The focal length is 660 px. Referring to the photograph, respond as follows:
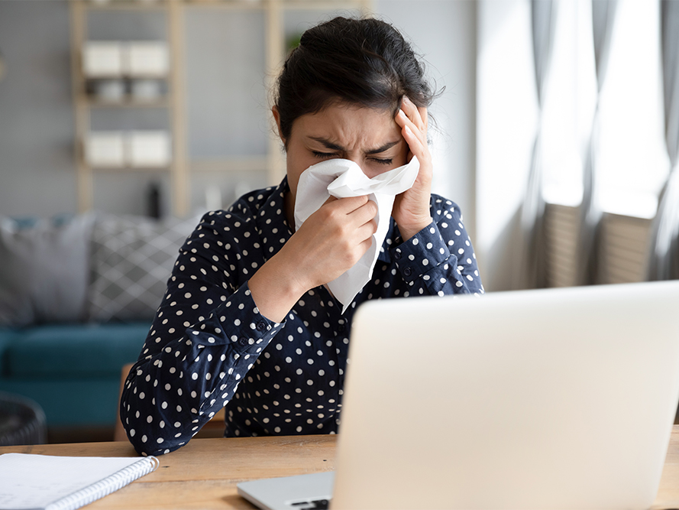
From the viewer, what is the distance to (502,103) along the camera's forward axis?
480 centimetres

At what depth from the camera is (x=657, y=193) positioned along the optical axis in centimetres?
287

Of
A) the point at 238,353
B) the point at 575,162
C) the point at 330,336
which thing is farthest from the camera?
the point at 575,162

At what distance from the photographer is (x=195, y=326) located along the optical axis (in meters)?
0.94

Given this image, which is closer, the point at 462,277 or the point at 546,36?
the point at 462,277

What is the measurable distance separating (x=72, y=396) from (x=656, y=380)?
2.55m

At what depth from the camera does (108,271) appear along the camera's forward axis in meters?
3.04

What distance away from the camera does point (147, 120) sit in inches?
190

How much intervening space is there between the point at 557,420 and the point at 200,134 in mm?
4646

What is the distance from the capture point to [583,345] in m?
0.57

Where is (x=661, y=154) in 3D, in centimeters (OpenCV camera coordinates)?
(167, -52, 343)

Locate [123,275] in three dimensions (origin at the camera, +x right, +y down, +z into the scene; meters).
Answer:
(-1.00, 0.09, 3.03)

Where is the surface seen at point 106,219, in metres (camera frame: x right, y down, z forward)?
(-1.16, -0.18, 3.29)

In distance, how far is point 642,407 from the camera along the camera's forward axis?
0.61 meters

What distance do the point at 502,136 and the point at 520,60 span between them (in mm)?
553

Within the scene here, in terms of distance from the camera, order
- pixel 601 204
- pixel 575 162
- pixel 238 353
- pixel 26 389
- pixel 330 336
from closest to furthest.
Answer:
1. pixel 238 353
2. pixel 330 336
3. pixel 26 389
4. pixel 601 204
5. pixel 575 162

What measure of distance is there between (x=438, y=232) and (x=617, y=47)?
3009 mm

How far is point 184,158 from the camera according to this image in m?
4.73

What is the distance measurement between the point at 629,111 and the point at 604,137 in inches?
7.2

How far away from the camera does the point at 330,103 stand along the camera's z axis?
1.00 m

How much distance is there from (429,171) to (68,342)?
2173 millimetres

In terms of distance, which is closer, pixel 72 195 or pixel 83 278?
pixel 83 278
